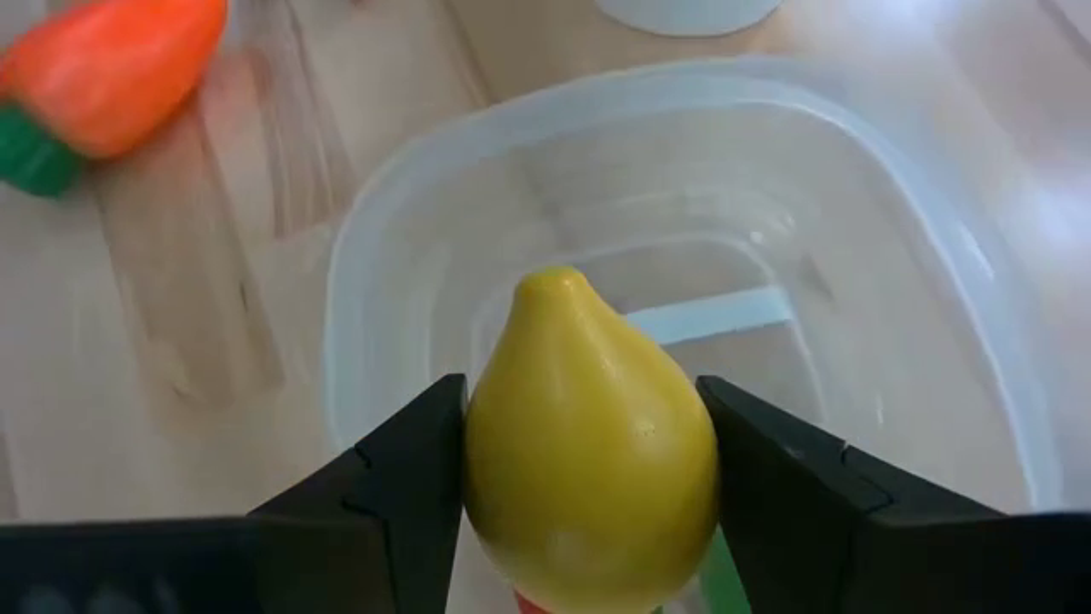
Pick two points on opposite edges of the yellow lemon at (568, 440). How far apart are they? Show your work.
True span ≈ 3.9 cm
Endpoints: (466, 440), (715, 440)
Span in the image = 715 - 466 = 249 px
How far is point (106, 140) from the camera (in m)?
0.177
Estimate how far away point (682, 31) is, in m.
0.203
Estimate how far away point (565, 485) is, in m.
0.078
